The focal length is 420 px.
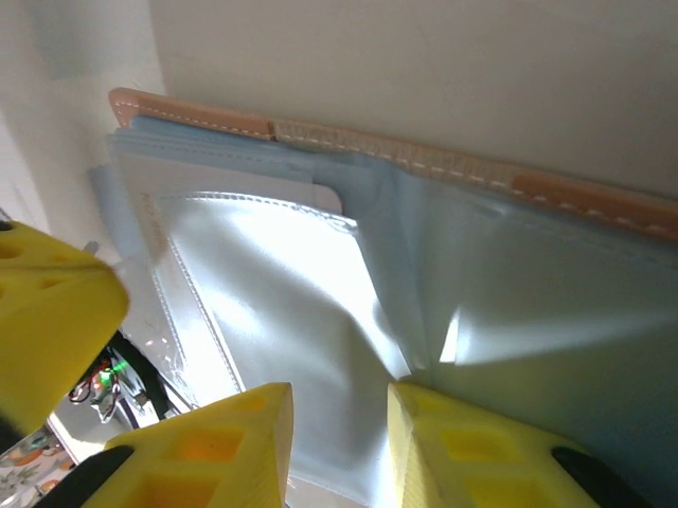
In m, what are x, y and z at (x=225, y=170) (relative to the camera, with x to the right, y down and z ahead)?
(-0.022, -0.016, 0.082)

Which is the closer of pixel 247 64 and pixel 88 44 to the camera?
pixel 247 64

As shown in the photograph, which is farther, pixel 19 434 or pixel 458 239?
pixel 19 434

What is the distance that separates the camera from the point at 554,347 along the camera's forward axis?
2.40 inches

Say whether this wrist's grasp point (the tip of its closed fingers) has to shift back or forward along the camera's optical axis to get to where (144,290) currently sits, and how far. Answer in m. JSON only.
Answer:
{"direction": "forward", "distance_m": 0.111}

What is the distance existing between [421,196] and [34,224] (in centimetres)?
37.6

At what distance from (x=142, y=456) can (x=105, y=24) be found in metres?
0.108

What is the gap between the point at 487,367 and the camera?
0.228 ft

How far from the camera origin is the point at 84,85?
0.137 meters

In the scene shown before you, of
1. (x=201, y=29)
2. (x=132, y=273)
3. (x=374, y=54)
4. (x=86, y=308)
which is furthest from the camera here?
(x=132, y=273)

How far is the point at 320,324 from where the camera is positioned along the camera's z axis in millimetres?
90

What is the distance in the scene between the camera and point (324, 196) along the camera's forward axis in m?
0.071

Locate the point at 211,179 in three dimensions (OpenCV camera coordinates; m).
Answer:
(-0.026, -0.015, 0.085)

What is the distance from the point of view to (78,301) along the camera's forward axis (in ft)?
0.349

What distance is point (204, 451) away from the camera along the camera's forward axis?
0.073 metres

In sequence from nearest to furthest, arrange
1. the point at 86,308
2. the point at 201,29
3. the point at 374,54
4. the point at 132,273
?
1. the point at 374,54
2. the point at 201,29
3. the point at 86,308
4. the point at 132,273

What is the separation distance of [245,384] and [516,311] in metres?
0.095

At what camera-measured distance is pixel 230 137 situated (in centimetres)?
8.5

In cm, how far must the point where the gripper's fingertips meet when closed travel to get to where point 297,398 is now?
2.4

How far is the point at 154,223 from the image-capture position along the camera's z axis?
10.7 centimetres

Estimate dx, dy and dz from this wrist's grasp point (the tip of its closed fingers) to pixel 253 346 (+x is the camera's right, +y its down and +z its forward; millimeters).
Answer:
(-24, -8, 21)

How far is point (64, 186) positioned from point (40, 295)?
0.479 ft

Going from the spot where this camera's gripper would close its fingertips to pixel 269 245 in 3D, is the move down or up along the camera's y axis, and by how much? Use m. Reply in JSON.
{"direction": "up", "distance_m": 0.035}

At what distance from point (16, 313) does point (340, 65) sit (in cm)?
9.0

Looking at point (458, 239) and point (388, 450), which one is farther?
point (388, 450)

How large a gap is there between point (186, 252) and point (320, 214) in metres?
0.049

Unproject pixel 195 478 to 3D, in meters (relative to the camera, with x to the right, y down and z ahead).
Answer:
(-0.020, 0.032, 0.058)
